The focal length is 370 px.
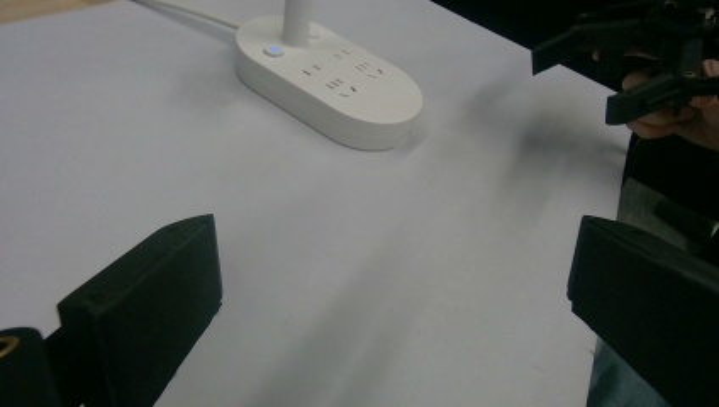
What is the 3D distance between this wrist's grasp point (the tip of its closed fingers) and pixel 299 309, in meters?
0.119

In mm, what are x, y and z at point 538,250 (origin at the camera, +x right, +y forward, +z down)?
(137, 280, 35)

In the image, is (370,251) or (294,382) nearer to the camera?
(294,382)

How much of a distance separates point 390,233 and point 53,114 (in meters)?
0.250

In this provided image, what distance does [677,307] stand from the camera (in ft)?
0.213

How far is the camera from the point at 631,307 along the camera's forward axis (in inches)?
2.87

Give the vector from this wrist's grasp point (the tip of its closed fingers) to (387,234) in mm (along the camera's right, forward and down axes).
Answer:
(10, 144, 14)

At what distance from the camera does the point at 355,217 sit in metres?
0.260

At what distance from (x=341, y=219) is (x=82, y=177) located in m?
0.167

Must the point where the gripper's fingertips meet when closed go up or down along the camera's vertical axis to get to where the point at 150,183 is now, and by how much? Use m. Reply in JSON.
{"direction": "up", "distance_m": 0.020}

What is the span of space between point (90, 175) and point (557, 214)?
1.144ft

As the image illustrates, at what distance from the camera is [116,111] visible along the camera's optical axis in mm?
271

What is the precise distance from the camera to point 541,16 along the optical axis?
0.562m

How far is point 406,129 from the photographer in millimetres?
302

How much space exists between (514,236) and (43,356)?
0.285m

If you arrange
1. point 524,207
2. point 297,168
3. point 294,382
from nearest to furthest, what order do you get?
point 294,382, point 297,168, point 524,207

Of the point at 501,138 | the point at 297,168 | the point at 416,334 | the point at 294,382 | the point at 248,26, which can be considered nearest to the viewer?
the point at 294,382

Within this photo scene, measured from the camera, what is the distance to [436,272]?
0.247m

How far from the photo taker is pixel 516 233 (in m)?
0.287

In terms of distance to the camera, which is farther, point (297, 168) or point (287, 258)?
point (297, 168)

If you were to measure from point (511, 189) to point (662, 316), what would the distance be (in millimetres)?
264

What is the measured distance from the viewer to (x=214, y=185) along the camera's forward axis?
0.250m

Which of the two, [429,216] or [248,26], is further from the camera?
[248,26]

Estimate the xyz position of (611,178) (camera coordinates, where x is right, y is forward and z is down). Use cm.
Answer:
(25.0, 36.3, -2.5)

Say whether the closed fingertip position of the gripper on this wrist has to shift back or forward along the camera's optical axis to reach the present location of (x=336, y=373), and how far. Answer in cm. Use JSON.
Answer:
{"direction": "forward", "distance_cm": 8.0}

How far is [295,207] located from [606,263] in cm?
20.1

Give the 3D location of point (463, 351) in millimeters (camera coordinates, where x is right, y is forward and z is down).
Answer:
(61, 216, 87)
